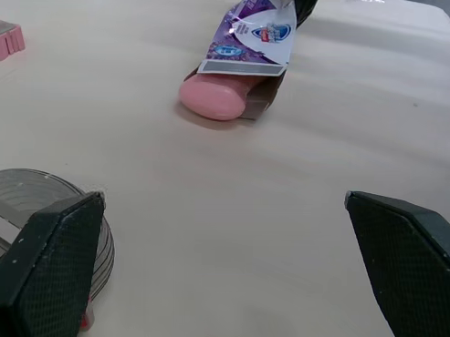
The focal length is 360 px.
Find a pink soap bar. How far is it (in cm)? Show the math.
Location: (216, 97)
Opposite edges: (179, 95), (247, 99)
Size in pixels = √((247 - 179)² + (99 - 95)²) = 68 px
Actual size ≈ 4.7 cm
Distance = focal length · actual size / size in pixels = 360 · 4.7 / 68 = 24.9 cm
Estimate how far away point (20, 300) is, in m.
0.06
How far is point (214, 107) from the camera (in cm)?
24.2
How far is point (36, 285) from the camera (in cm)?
6.2
